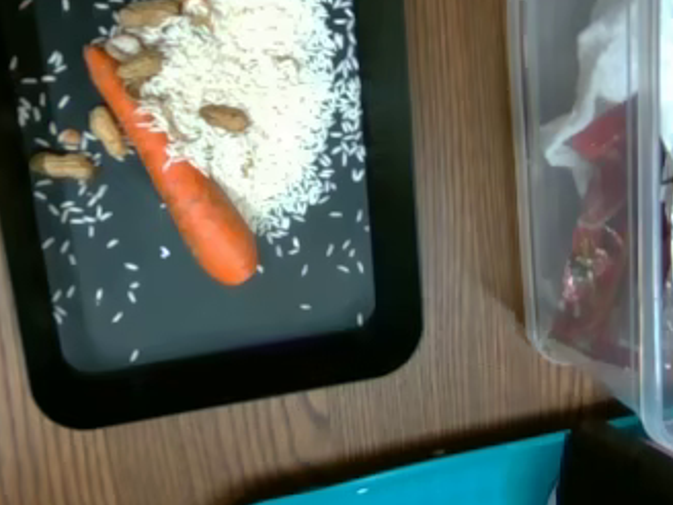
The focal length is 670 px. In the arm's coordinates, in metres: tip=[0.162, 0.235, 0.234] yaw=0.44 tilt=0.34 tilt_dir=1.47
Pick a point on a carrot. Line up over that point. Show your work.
Carrot: pixel (214, 230)
Where the gripper would land: (156, 199)
Gap right in the picture ≈ 0.025 m
Gap up in the picture ≈ -0.012 m
Picture right, in the arm's axes = (cos(yaw), sin(yaw)) = (cos(0.44), sin(0.44)) = (0.905, 0.426)
Picture up, in the arm's axes = (-sin(yaw), cos(yaw)) = (-0.426, 0.905)
Move = gap right × picture right + gap up × picture up = 0.025 × (0.905, 0.426) + (-0.012) × (-0.426, 0.905) = (0.028, 0.000) m
New position = tip + move = (0.162, 0.235) + (0.028, 0.000) = (0.190, 0.235) m
Length of the move = √(0.028² + 0.000²) = 0.028 m
Already lined up (within 0.02 m)? 0.028 ≥ 0.02, so no
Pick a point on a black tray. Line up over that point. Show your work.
Black tray: pixel (288, 333)
Where the gripper would land: (156, 199)
Gap right in the picture ≈ 0.067 m
Gap up in the picture ≈ -0.073 m
Picture right, in the arm's axes = (cos(yaw), sin(yaw)) = (cos(0.44), sin(0.44)) = (0.905, 0.426)
Picture up, in the arm's axes = (-sin(yaw), cos(yaw)) = (-0.426, 0.905)
Move = gap right × picture right + gap up × picture up = 0.067 × (0.905, 0.426) + (-0.073) × (-0.426, 0.905) = (0.092, -0.038) m
New position = tip + move = (0.162, 0.235) + (0.092, -0.038) = (0.254, 0.197) m
Length of the move = √(0.092² + (-0.038)²) = 0.100 m
Already lined up (within 0.02 m)? 0.100 ≥ 0.02, so no
